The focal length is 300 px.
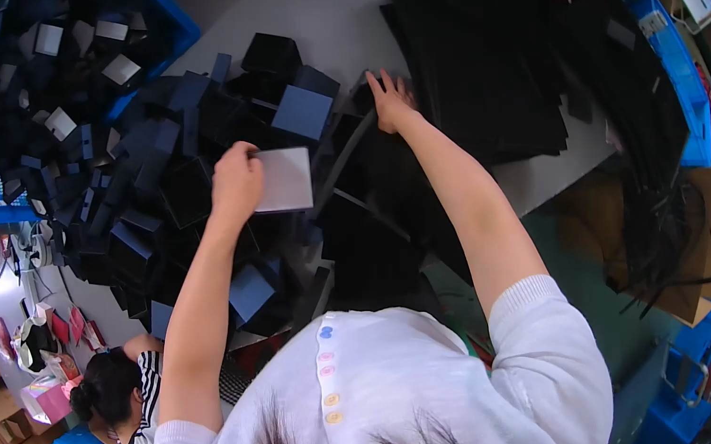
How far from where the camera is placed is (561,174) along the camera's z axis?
1.945 ft

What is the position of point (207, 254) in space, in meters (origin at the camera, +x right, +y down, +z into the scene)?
(-0.170, 0.038, 0.308)

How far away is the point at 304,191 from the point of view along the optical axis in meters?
0.39

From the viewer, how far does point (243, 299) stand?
1.627 feet

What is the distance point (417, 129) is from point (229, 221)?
0.988 feet

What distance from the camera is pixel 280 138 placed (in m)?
0.48

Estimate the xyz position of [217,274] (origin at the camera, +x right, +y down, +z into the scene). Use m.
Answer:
(-0.162, 0.063, 0.315)

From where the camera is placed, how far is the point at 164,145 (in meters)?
0.34

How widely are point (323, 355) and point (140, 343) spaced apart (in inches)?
23.99

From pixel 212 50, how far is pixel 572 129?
938mm

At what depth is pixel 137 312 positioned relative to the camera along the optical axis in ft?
1.65

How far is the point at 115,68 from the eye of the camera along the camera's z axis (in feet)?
1.44

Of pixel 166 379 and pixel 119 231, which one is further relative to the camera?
pixel 119 231

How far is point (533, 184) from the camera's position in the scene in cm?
58.9

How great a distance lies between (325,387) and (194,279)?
0.19 meters

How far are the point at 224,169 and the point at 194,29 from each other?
495 mm

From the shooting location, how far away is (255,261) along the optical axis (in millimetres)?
512

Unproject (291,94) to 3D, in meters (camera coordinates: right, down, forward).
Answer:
(-0.106, -0.221, 0.465)

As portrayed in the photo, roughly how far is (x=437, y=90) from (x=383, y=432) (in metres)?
0.45
